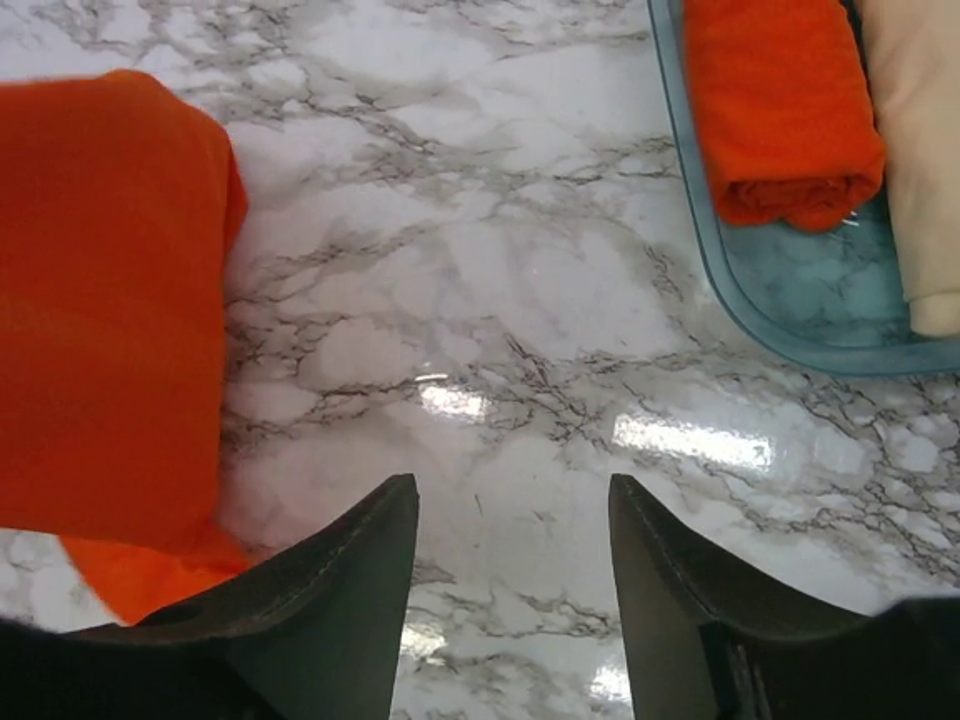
The side of the gripper that the orange cloth near [784, 112] is on is the right.
Moving straight along its axis, the tool tip reaches the level of the orange cloth near [784, 112] after 10.3 inches.
